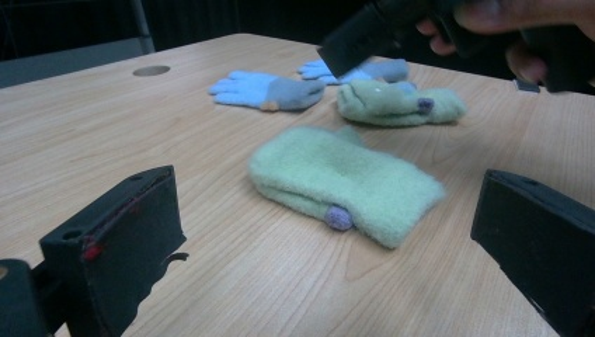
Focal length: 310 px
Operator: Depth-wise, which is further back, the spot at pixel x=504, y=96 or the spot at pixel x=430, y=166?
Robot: spot at pixel x=504, y=96
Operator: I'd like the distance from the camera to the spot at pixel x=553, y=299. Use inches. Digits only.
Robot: 2.6
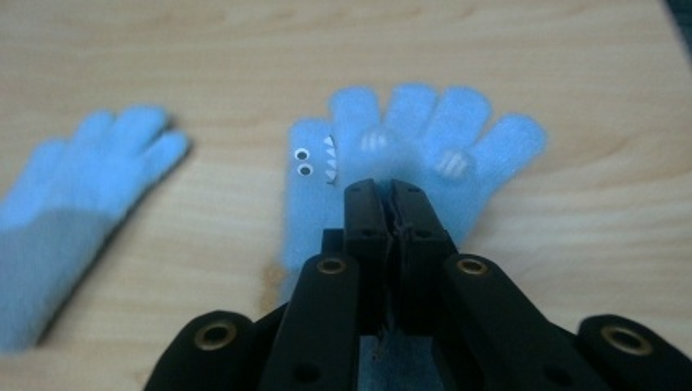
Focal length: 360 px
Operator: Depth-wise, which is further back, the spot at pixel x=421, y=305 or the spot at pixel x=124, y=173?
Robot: spot at pixel x=124, y=173
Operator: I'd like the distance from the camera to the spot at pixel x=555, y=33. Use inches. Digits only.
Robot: 8.1
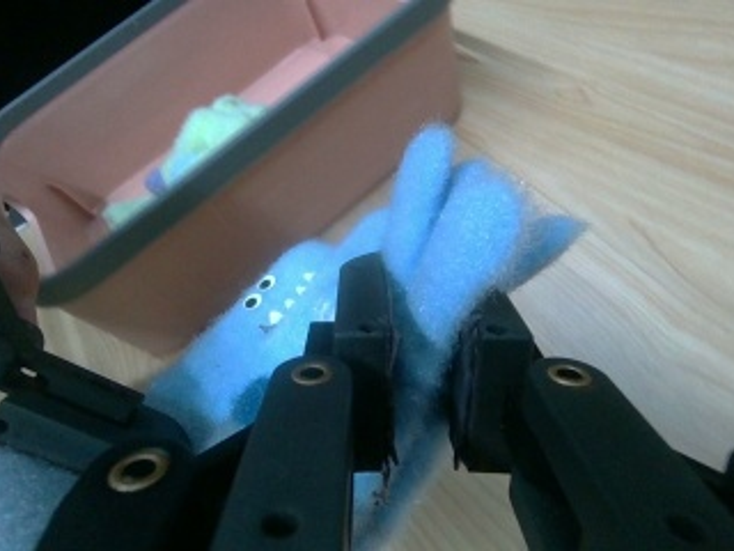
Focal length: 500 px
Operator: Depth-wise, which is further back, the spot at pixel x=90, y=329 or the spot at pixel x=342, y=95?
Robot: spot at pixel x=90, y=329
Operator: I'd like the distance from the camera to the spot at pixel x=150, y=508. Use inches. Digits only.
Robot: 2.0
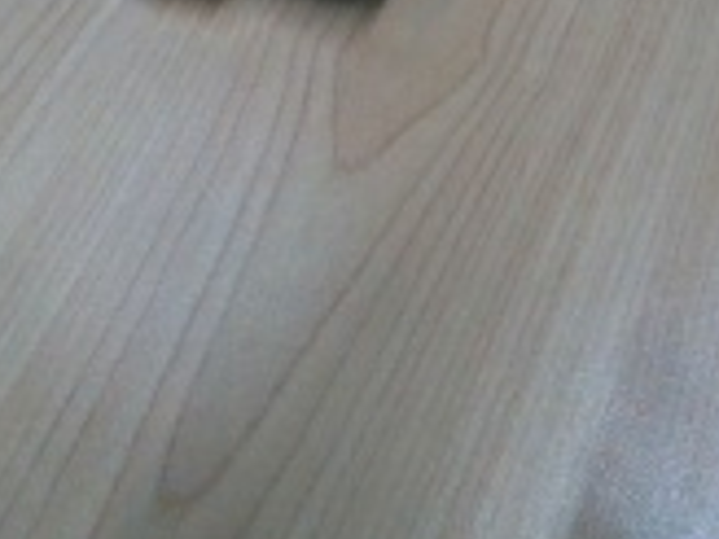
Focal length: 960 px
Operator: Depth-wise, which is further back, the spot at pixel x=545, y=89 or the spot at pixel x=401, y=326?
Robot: spot at pixel x=545, y=89
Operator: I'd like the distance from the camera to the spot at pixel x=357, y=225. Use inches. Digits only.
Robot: 5.6
